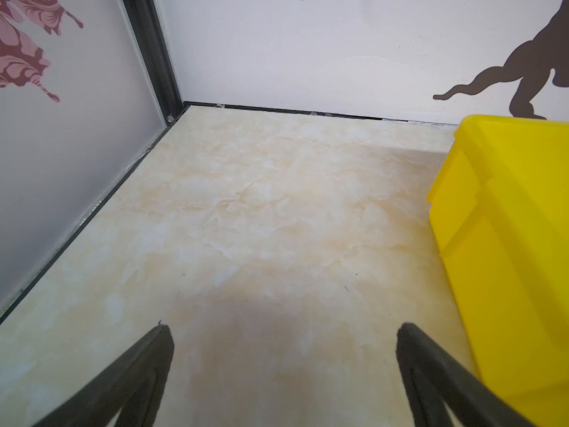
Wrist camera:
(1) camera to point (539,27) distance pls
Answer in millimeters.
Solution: 319 millimeters
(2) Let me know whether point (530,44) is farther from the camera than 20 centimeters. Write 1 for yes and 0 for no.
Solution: 1
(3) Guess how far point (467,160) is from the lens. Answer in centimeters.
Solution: 18.0 centimeters
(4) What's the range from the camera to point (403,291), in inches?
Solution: 7.9 inches
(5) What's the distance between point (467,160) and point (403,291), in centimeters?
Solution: 10.7 centimeters
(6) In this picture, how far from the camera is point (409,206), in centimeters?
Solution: 26.3 centimeters
